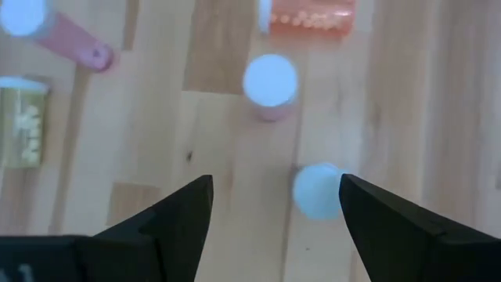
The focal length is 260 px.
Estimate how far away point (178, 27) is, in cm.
19.4
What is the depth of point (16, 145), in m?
0.192
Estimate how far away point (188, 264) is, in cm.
7.8
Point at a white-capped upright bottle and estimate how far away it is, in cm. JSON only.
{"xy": [269, 81], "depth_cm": 12.3}
